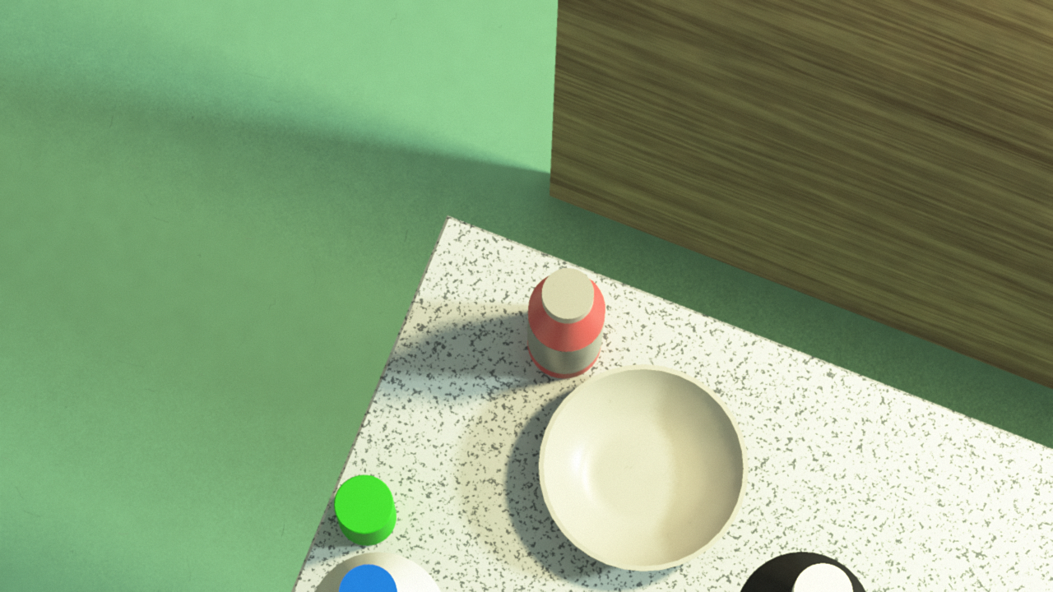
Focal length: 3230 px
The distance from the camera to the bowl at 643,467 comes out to 196 centimeters.
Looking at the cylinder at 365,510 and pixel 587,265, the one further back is pixel 587,265.
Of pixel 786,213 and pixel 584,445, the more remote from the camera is pixel 786,213.
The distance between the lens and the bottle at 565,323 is 187 centimeters.
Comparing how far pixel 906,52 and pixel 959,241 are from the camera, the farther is pixel 959,241.
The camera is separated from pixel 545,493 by 193 centimeters.
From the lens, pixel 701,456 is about 196 centimeters away.
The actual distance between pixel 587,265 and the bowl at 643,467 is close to 82 centimeters.
